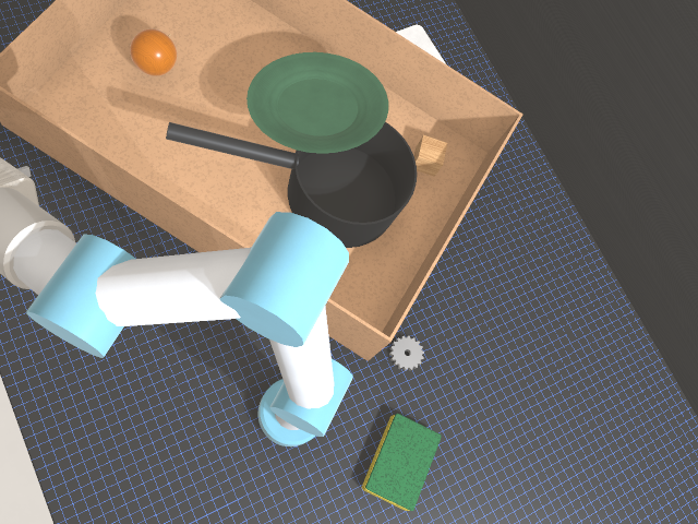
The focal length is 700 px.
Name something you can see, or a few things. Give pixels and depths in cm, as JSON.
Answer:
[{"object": "gear", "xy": [410, 348], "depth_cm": 97.2}, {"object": "pot", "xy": [333, 179], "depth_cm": 103.3}, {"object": "sponge", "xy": [401, 462], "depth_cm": 89.8}, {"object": "plate", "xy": [317, 103], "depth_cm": 96.7}]

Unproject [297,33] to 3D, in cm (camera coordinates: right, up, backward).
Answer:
(-8.2, 36.3, -111.0)

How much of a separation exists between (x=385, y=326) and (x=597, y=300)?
1.132 feet

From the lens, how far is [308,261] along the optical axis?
1.512 feet

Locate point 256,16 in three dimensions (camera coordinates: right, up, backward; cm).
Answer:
(-14.6, 38.7, -110.4)

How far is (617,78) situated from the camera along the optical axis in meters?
1.13

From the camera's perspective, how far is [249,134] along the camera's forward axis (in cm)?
103.3

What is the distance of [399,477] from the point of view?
0.89 m

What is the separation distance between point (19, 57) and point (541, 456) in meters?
0.88

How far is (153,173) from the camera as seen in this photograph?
98.2 cm

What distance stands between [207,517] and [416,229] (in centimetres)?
48.9

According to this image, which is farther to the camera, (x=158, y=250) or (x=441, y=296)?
(x=441, y=296)

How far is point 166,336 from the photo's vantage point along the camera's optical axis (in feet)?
3.00

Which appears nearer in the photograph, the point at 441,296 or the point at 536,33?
the point at 441,296

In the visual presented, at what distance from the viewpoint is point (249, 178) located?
1.01m

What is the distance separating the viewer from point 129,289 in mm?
494

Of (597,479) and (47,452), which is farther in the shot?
(597,479)

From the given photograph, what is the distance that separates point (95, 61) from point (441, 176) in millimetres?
541
